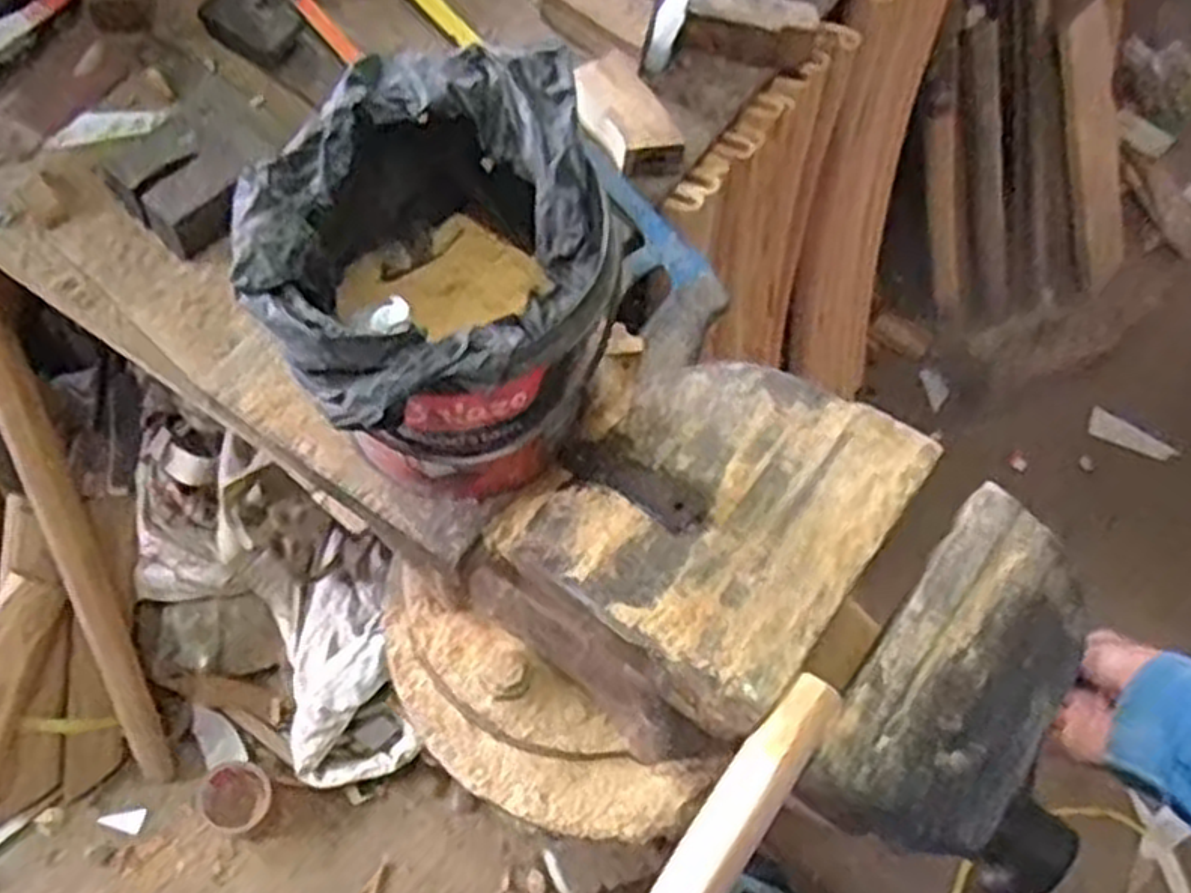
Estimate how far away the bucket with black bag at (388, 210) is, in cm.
42.1
